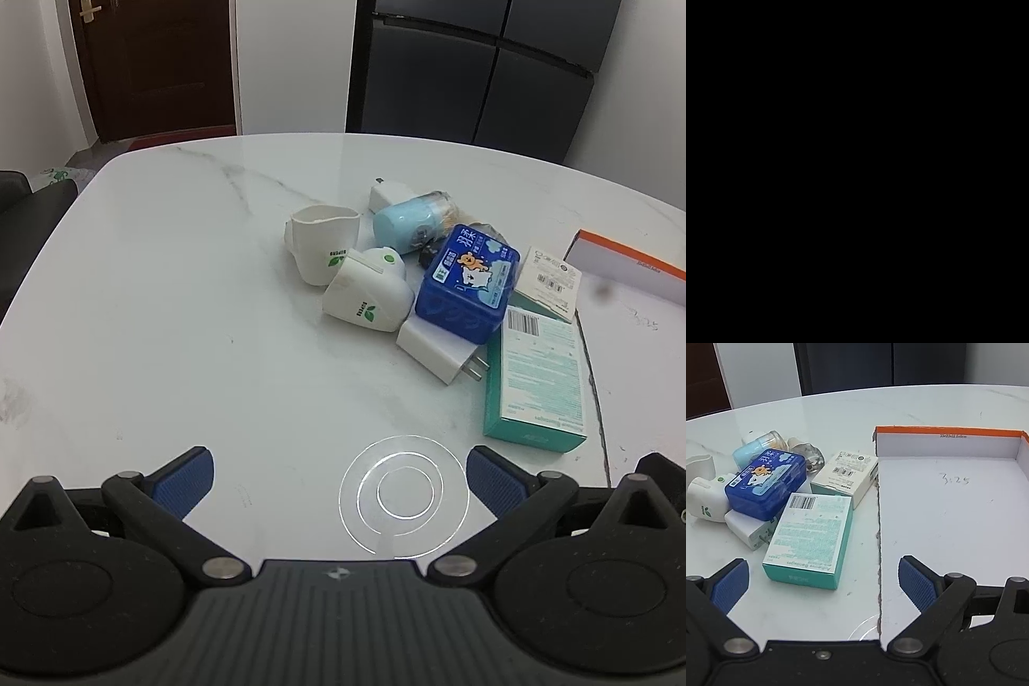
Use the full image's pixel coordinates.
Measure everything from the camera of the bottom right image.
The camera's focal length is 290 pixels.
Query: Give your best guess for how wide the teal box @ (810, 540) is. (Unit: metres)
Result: 0.072 metres.
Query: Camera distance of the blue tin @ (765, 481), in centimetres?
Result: 30.7 centimetres.
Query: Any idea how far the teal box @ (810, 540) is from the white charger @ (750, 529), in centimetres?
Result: 7.0 centimetres.
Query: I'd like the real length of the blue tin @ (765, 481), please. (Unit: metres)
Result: 0.096 metres.
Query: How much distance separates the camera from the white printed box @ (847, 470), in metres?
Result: 0.350 metres.
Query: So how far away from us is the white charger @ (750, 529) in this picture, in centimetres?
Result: 29.8 centimetres.
